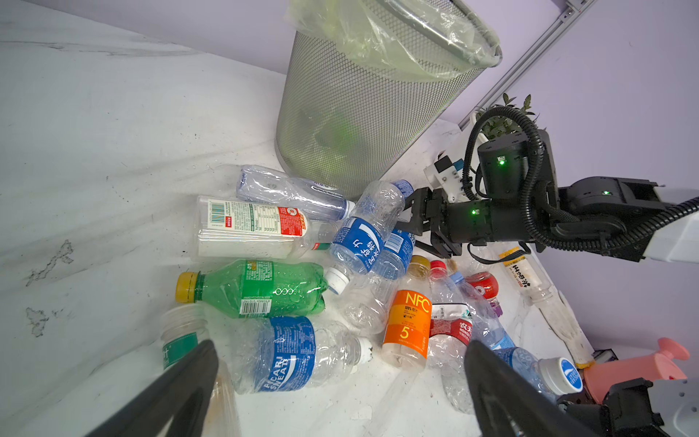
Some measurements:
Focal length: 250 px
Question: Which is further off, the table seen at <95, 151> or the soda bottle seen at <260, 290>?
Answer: table

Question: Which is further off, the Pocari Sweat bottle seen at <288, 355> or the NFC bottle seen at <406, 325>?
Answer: NFC bottle

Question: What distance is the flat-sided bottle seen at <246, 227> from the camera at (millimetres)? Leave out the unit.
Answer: 284

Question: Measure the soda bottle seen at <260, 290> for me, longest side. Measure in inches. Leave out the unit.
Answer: 6.2

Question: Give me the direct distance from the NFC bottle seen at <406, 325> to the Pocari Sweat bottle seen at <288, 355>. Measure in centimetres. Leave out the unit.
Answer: 15.2

